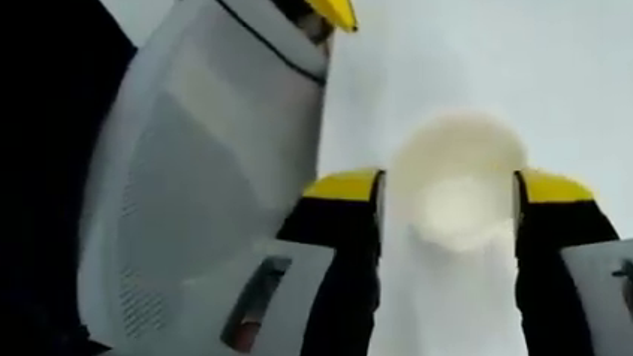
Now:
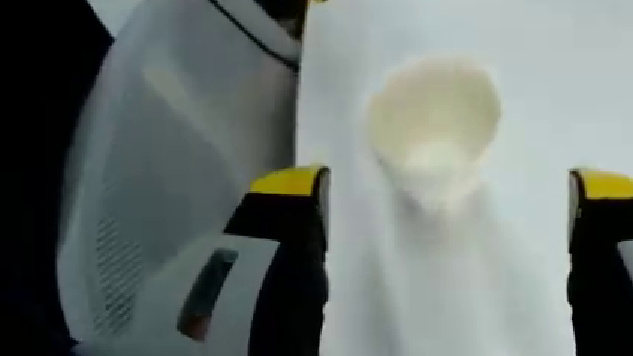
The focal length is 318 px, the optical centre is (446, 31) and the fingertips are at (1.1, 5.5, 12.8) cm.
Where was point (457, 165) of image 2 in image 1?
[479, 215]
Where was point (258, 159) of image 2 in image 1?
[280, 177]
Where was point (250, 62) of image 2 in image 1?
[275, 78]
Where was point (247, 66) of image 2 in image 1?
[272, 82]
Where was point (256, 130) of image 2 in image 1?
[279, 147]
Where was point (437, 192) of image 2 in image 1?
[459, 239]
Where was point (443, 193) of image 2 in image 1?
[466, 245]
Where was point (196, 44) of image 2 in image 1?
[220, 62]
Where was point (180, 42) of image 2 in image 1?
[206, 60]
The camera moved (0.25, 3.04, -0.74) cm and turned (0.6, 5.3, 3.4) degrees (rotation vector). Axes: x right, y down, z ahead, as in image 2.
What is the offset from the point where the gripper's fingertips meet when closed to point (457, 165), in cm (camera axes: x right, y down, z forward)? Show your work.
In image 1: (479, 215)
Lens distortion: too large to triangulate
Estimated depth ≈ 13.4 cm
Right of the camera ≈ 0.5 cm
Down from the camera ≈ 6.0 cm
From the fingertips = (right, down, depth) - fingertips = (0.5, 6.0, 13.4) - (1.1, 5.5, 12.8) = (-0.6, 0.5, 0.6) cm
Is that point where the fingertips would close? maybe
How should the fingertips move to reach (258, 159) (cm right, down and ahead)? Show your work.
In image 1: (280, 177)
Lens distortion: too large to triangulate
Estimated depth ≈ 23.5 cm
Right of the camera ≈ -17.1 cm
Down from the camera ≈ 11.6 cm
From the fingertips = (right, down, depth) - fingertips = (-17.1, 11.6, 23.5) - (1.1, 5.5, 12.8) = (-18.2, 6.1, 10.7) cm
Is that point where the fingertips would close? no
